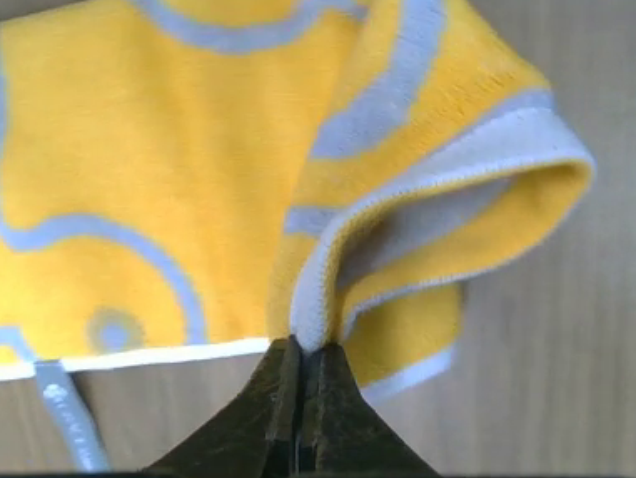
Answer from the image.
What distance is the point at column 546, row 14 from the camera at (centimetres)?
18.9 cm

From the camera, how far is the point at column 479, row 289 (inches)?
8.4 in

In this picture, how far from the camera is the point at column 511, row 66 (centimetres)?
14.5 cm

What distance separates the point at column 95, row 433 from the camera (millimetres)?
261 mm

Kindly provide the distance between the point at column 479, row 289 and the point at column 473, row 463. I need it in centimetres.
6.7 cm

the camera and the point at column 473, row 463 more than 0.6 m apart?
No

